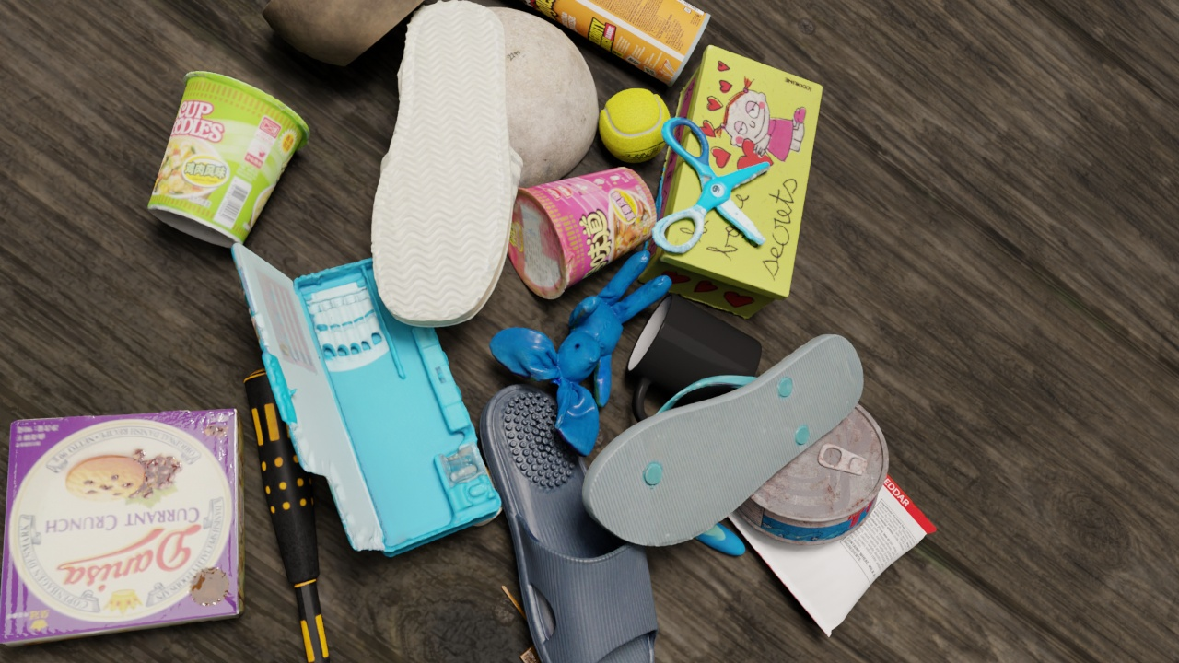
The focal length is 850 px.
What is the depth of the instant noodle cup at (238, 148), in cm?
65.2
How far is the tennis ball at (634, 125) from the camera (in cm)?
77.2
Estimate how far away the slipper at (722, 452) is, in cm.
65.6
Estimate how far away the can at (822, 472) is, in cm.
70.1
